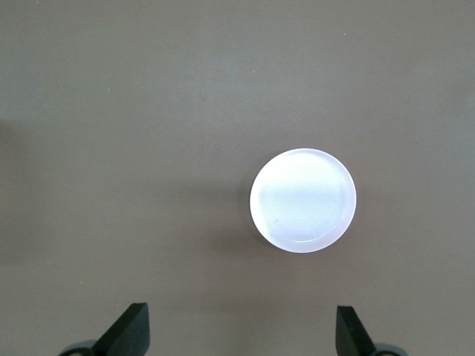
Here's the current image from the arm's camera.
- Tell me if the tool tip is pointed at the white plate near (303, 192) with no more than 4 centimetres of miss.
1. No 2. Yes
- 1
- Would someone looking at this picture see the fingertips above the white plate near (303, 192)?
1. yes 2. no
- 2
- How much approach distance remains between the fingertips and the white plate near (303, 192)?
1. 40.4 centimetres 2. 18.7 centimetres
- 1
